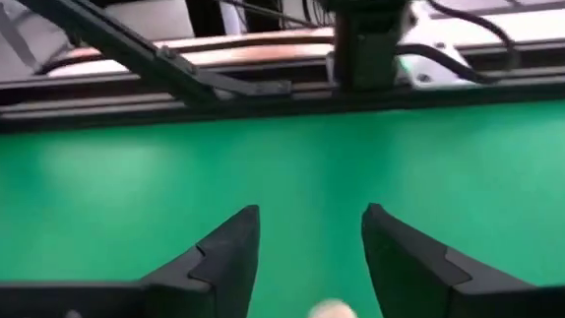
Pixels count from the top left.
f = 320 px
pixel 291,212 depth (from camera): 0.203 meters
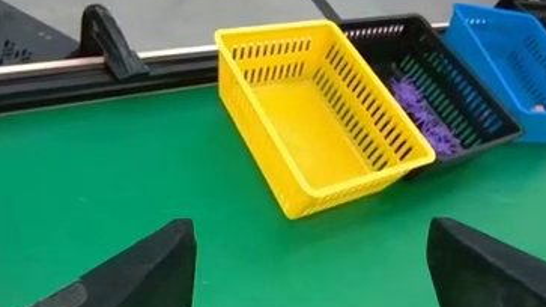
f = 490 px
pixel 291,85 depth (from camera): 0.411 meters
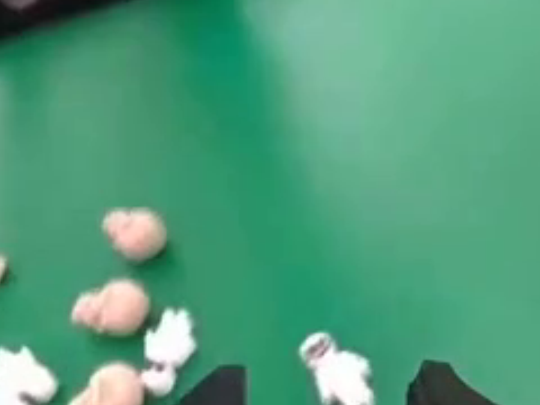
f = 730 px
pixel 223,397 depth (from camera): 0.090 meters
